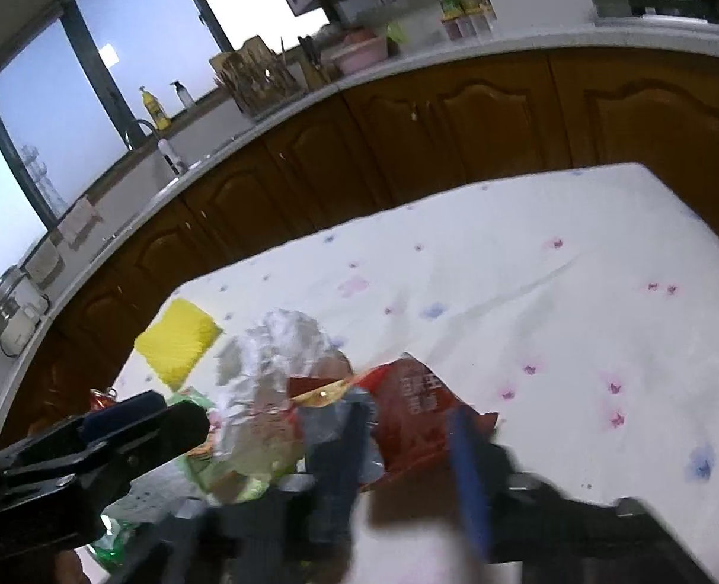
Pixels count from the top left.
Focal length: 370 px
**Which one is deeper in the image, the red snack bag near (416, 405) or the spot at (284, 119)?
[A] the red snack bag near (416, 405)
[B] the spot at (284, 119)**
B

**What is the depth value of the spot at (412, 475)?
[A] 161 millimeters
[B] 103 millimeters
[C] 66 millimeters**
A

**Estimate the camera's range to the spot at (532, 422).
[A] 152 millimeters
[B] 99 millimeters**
A

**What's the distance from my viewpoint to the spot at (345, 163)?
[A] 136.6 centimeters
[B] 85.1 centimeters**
A

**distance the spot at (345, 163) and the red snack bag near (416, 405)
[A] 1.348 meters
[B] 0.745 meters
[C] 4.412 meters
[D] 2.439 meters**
A

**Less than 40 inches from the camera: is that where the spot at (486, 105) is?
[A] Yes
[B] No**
A

